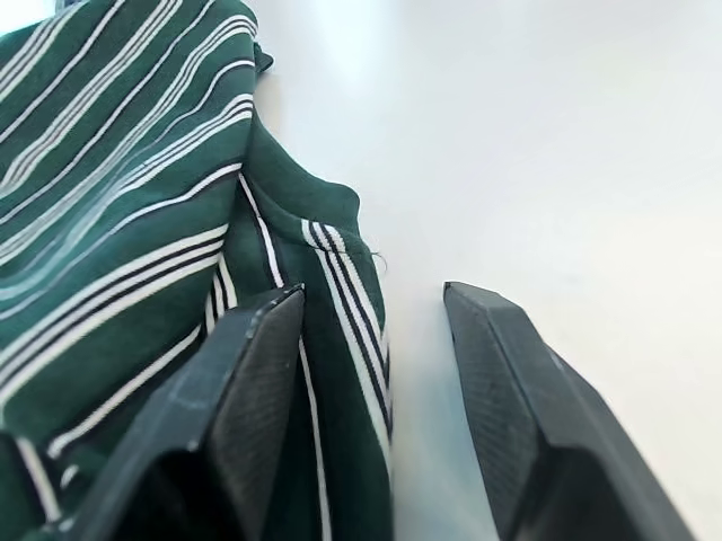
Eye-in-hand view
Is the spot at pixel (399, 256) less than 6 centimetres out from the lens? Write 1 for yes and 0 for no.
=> 0
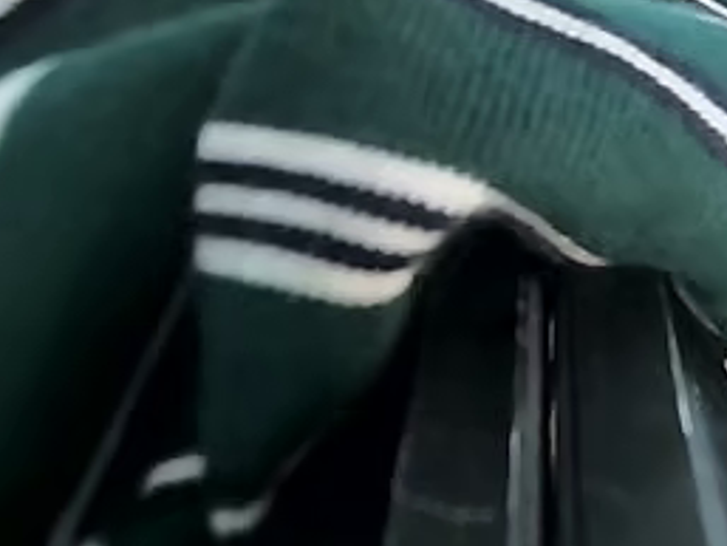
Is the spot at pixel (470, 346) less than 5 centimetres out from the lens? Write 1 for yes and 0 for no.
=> 0
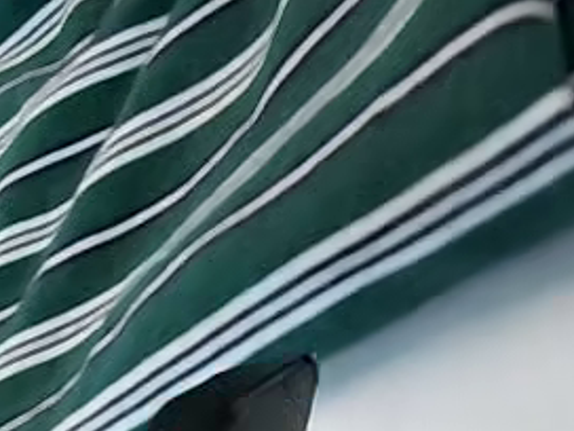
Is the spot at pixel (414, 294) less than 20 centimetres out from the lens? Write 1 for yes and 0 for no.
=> 1
